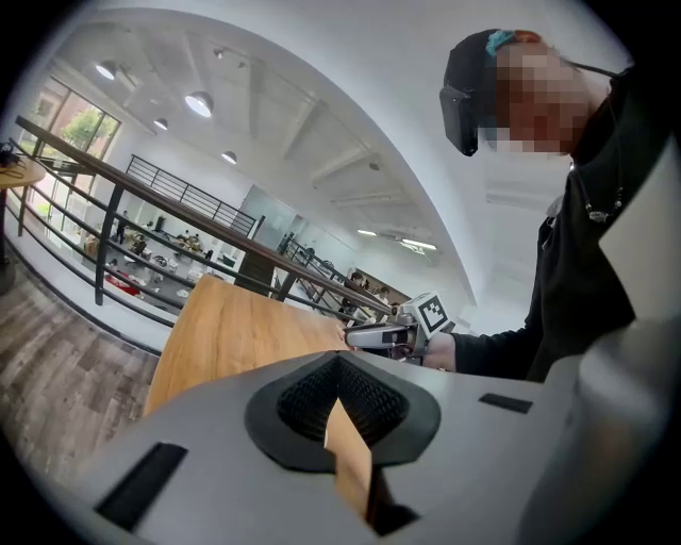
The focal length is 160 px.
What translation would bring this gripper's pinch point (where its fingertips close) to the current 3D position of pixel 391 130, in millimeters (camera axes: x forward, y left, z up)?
(641, -316, 910)

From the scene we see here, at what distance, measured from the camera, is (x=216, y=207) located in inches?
147.83

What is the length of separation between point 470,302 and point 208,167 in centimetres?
703.1

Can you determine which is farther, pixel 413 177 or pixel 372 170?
pixel 372 170

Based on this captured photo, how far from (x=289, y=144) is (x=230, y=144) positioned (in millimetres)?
1661

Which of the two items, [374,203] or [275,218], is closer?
[374,203]

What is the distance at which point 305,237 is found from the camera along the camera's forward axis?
5.169 meters

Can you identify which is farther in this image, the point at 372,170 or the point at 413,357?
the point at 372,170

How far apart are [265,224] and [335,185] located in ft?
8.695

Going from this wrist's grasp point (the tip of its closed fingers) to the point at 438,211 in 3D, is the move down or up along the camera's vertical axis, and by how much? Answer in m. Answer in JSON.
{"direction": "up", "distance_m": 0.563}

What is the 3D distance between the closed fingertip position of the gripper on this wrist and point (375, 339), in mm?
145

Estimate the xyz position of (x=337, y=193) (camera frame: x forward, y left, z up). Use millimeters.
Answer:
(4438, -30, 2359)

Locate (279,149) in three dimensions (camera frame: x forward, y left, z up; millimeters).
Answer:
(3566, 1534, 3326)

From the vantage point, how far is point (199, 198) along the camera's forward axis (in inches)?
133.58

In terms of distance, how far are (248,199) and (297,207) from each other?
5.257ft

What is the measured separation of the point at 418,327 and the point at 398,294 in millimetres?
4013

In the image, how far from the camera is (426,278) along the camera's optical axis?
3.575 meters

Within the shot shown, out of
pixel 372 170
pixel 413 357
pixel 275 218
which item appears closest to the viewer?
pixel 413 357

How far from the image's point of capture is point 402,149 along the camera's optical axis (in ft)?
2.694

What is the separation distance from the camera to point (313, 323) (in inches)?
29.20

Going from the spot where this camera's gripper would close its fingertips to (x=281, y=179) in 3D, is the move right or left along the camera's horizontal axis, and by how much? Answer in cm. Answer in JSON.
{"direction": "left", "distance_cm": 162.4}

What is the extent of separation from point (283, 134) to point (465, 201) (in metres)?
3.859

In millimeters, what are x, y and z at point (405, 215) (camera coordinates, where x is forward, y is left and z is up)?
(3407, -1577, 1330)

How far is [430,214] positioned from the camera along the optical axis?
1.185m

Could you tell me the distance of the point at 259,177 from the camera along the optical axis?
3.928 metres

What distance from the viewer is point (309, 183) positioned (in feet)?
15.008

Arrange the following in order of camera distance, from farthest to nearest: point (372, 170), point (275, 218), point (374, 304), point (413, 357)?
point (275, 218)
point (372, 170)
point (374, 304)
point (413, 357)
